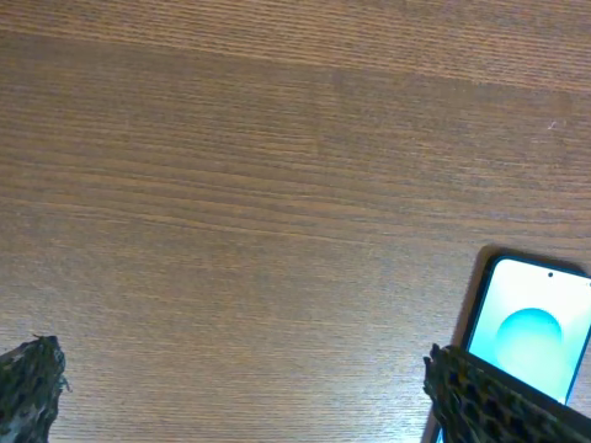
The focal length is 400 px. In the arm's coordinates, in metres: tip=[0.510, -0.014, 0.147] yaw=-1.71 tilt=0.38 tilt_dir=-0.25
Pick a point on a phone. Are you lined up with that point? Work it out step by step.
Phone: at (537, 307)
Where the gripper would land: (239, 256)
Error right in the image ≈ 0.192 m
Error up in the image ≈ -0.032 m
Image right, in the arm's axes = (cos(yaw), sin(yaw)) = (cos(-1.71), sin(-1.71)) = (-0.139, -0.990)
Image up, in the arm's axes = (-sin(yaw), cos(yaw)) = (0.990, -0.139)
Move = error right * image right + error up * image up = 0.192 * (-0.139, -0.990) + (-0.032) * (0.990, -0.139) = (-0.058, -0.186) m
New position = tip + move = (0.510, -0.014) + (-0.058, -0.186) = (0.452, -0.200) m
Distance to move = sqrt((-0.058)^2 + (-0.186)^2) = 0.195 m
Lined up (within 0.02 m)? 0.195 >= 0.02, so no
